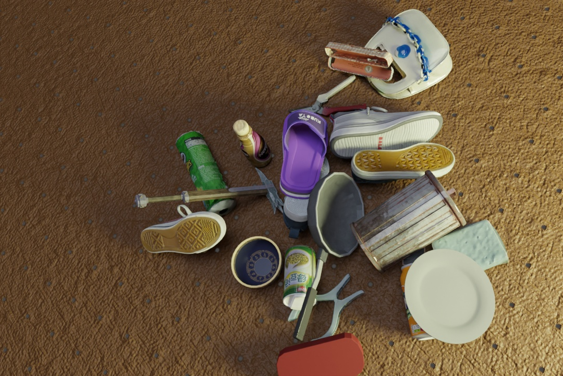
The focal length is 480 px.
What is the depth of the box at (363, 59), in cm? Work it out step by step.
Edge pixels: (324, 50), (392, 62)
Actual size across the view ≈ 16.9 cm
Size in pixels = √((392 - 324)² + (62 - 50)²) = 69 px
Distance from the camera = focal length × actual size / size in pixels = 480 × 16.9 / 69 = 117.6 cm
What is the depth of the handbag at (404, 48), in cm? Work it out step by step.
Edge pixels: (370, 84), (440, 32)
Actual size across the view ≈ 21.1 cm
Size in pixels = √((440 - 370)² + (84 - 32)²) = 87 px
Distance from the camera = focal length × actual size / size in pixels = 480 × 21.1 / 87 = 116.4 cm
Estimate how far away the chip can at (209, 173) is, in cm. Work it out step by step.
Edge pixels: (185, 132), (226, 214)
Actual size across the view ≈ 22.1 cm
Size in pixels = √((226 - 185)² + (214 - 132)²) = 92 px
Distance from the camera = focal length × actual size / size in pixels = 480 × 22.1 / 92 = 115.3 cm
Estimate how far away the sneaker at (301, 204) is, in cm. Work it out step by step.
Edge pixels: (325, 158), (292, 238)
Actual size across the view ≈ 19.6 cm
Size in pixels = √((325 - 292)² + (238 - 158)²) = 87 px
Distance from the camera = focal length × actual size / size in pixels = 480 × 19.6 / 87 = 108.1 cm
